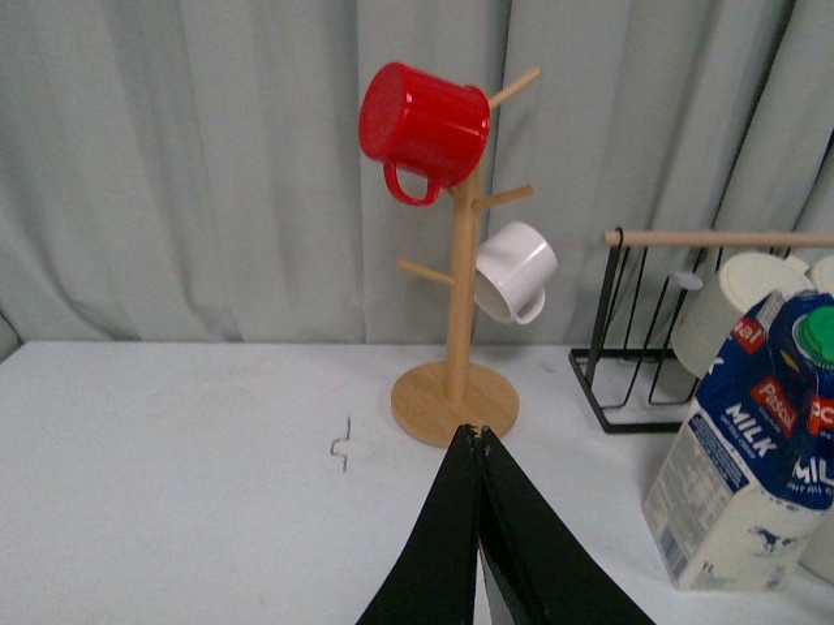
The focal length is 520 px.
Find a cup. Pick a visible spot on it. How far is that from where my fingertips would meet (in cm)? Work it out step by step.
Where the fingertips would meet: at (462, 429), depth ≈ 10.2 cm
Cup: at (424, 124), depth ≈ 33.8 cm
Ahead = object depth − fingertip depth = 33.8 − 10.2 = 23.6 cm
Right of the fingertips ≈ -0.4 cm
Down from the fingertips ≈ -14.9 cm
Total distance = √(ahead² + right² + down²) = √(23.6² + (-0.4)² + (-14.9)²) = 27.9 cm
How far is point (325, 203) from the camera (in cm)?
50.3
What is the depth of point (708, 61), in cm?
43.4
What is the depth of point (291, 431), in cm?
48.7
